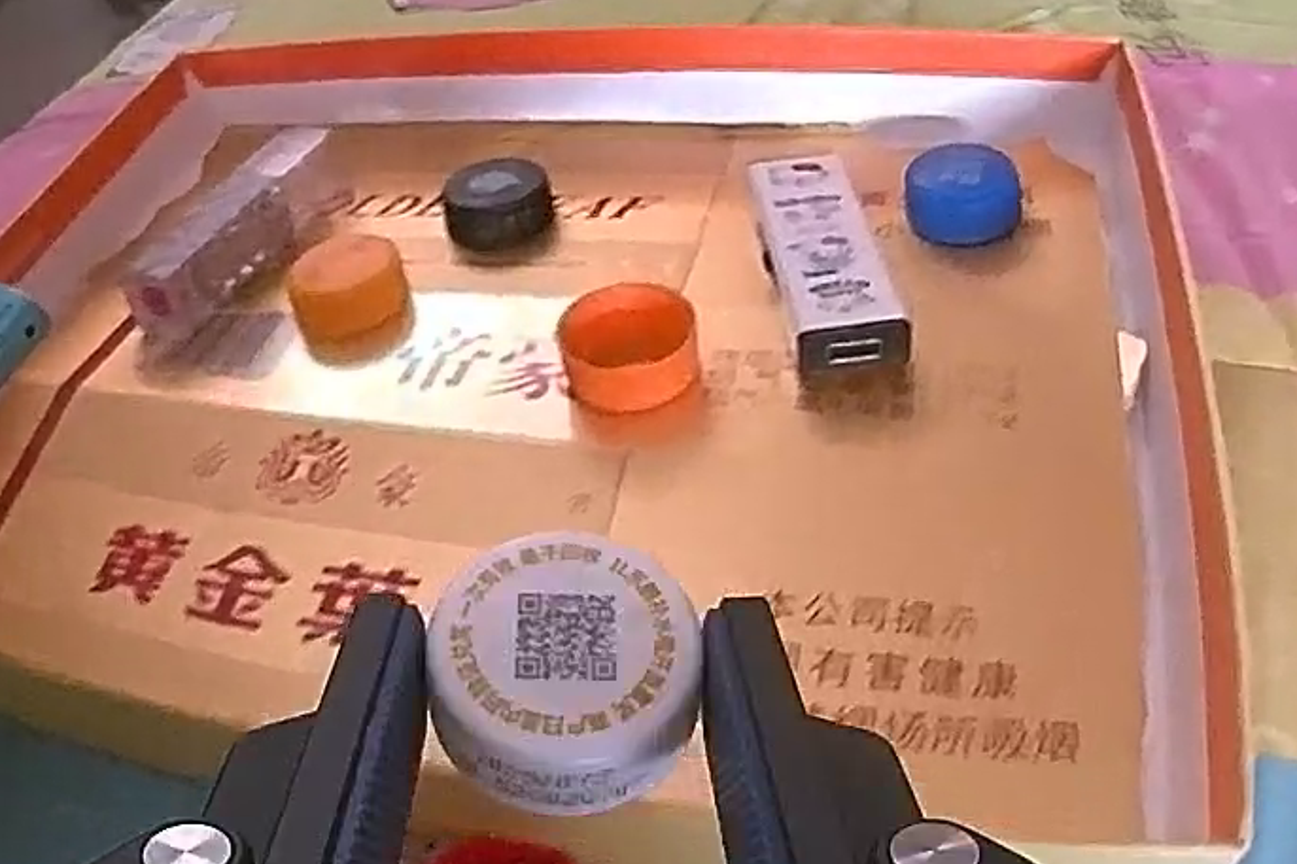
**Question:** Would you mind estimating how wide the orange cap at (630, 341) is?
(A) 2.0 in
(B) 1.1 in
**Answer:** B

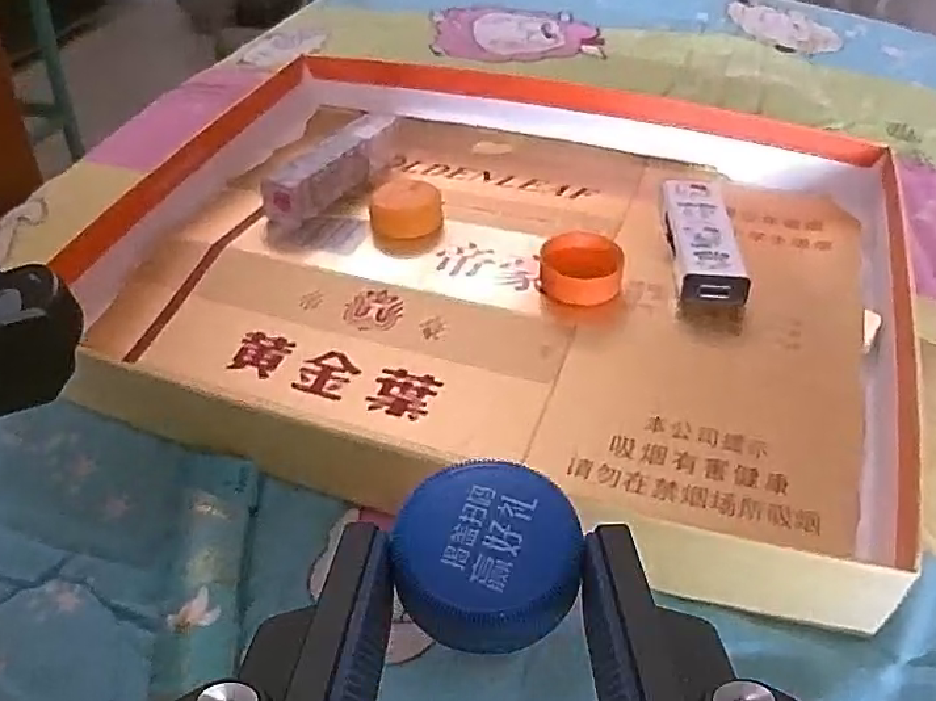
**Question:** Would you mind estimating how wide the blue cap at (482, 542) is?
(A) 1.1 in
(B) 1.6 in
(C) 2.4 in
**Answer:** A

